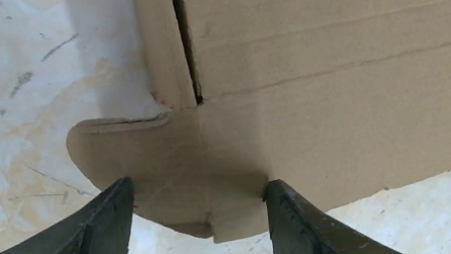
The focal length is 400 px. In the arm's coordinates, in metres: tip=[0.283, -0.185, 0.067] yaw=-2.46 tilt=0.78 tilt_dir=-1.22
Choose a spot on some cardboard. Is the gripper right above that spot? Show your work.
Cardboard: at (349, 56)
Where the gripper would land: (203, 189)
Error right in the image ≈ 0.056 m
Error up in the image ≈ 0.050 m
Image right, in the arm's axes = (cos(yaw), sin(yaw)) = (cos(-2.46), sin(-2.46)) = (-0.777, -0.630)
Image up, in the arm's axes = (-sin(yaw), cos(yaw)) = (0.630, -0.777)
Move = error right × image right + error up × image up = 0.056 × (-0.777, -0.630) + 0.050 × (0.630, -0.777) = (-0.012, -0.074) m
Goal = tip + move = (0.283, -0.185) + (-0.012, -0.074) = (0.271, -0.259) m
Length of the move = √((-0.012)² + (-0.074)²) = 0.075 m
Lined up (within 0.02 m)? 0.075 ≥ 0.02, so no
